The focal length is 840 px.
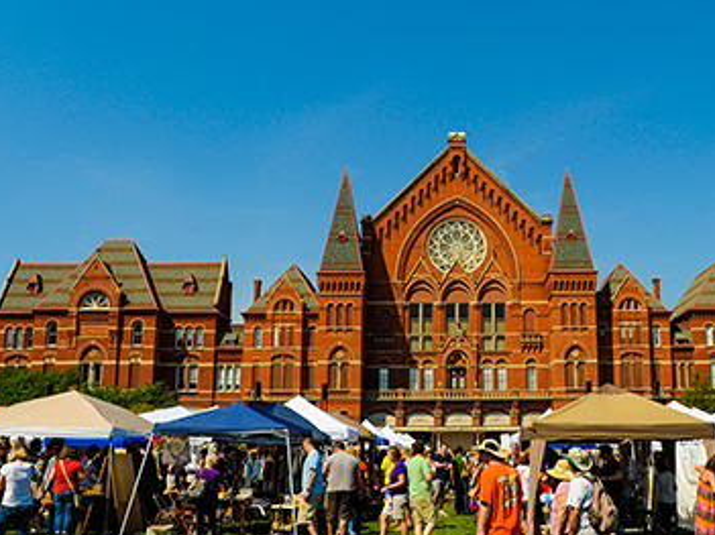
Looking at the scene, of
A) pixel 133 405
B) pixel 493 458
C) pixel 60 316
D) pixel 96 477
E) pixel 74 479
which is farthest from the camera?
pixel 60 316

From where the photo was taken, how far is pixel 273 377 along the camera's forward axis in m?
61.0

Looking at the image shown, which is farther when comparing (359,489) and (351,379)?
(351,379)

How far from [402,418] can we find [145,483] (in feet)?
131

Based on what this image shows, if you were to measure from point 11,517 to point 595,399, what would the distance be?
10304 mm

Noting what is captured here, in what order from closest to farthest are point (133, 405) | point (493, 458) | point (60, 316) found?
point (493, 458)
point (133, 405)
point (60, 316)

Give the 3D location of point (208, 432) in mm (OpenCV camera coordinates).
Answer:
(-3074, 3469, 18201)

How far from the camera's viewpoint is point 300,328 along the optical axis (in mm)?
60968

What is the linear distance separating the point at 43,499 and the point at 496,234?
1841 inches

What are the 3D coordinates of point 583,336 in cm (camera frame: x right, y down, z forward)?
(1591, 490, 5764)

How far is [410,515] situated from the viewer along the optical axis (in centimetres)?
1717

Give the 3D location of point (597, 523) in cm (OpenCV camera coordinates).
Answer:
(283, 304, 965)

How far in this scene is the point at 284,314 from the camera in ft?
201

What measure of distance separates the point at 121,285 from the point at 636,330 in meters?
37.8

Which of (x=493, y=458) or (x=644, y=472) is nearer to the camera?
(x=493, y=458)

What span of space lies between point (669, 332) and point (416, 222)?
2025cm

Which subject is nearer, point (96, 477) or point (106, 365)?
point (96, 477)

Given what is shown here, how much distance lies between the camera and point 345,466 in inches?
656

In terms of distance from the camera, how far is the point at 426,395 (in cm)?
5854

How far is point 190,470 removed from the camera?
25.6 metres

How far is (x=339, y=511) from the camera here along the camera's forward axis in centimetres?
1727

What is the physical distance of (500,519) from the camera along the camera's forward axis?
9.90m

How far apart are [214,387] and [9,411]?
144 feet
